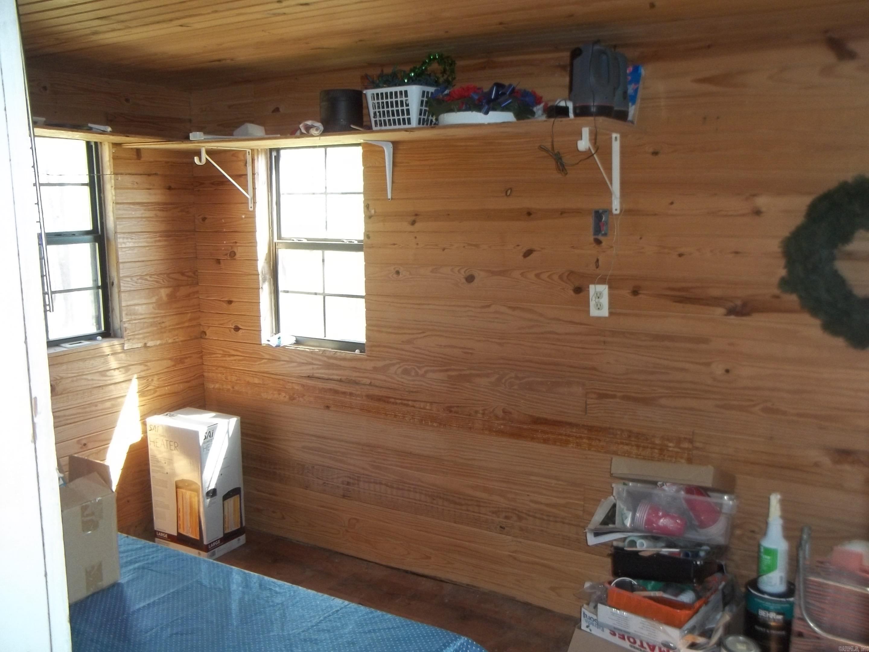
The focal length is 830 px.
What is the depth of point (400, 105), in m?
2.877
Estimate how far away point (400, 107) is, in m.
2.877
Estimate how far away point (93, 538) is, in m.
1.794
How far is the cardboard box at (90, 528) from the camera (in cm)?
186.0
